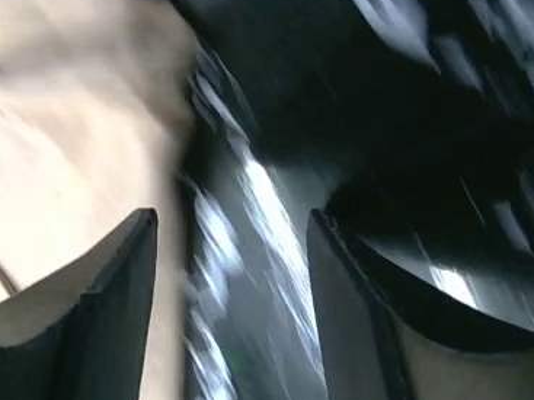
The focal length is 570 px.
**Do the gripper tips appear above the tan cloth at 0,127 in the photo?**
No.

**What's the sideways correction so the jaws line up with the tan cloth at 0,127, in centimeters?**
Left by 8.7 centimeters.

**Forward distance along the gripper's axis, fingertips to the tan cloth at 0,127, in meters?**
0.062 meters.

